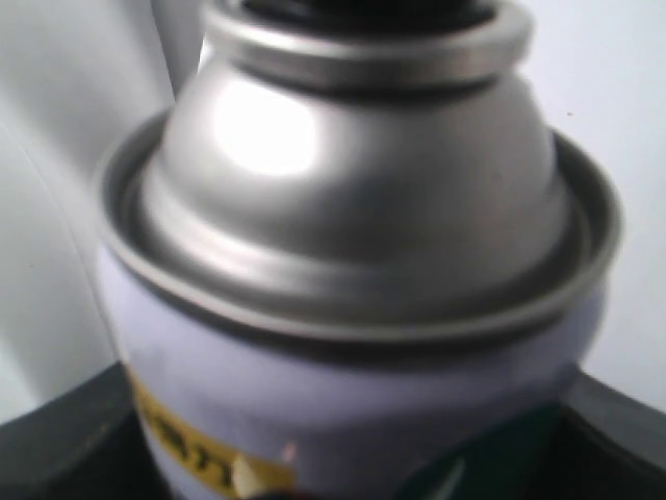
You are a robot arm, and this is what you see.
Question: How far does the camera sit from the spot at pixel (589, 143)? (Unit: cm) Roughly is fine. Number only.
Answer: 17

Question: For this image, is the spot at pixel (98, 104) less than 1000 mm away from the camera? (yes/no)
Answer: yes

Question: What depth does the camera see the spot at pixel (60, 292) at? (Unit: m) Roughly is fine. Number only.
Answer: 0.78

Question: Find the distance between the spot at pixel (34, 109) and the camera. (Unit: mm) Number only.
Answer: 628

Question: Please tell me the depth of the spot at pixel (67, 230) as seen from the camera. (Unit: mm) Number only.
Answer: 732

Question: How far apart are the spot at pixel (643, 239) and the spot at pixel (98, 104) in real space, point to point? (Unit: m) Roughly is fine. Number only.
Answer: 0.66

